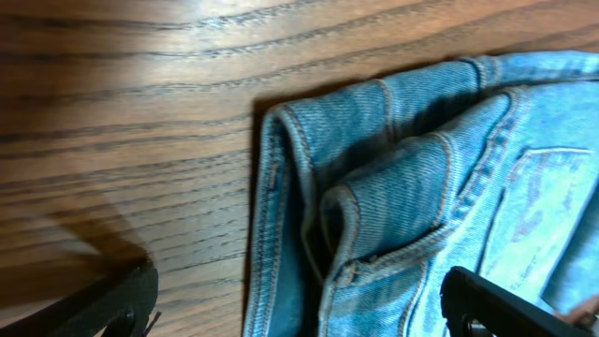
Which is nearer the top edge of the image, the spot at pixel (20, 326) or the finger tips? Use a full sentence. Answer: The finger tips are nearer the top of the image than the spot at pixel (20, 326).
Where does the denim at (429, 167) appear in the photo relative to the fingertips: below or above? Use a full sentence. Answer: The denim at (429, 167) appears above the fingertips in the photo.
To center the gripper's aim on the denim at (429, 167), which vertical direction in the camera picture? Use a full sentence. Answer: For the jaws to point directly at the denim at (429, 167), the camera frame direction is up.
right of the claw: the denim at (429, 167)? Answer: Yes
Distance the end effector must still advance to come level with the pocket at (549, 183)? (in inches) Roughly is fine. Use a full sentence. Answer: The remaining forward travel before the fingers are even with the pocket at (549, 183) is 3 inches.
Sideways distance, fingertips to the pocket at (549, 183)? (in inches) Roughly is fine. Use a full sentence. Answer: The side offset from the fingertips to the pocket at (549, 183) works out to 6 inches right.
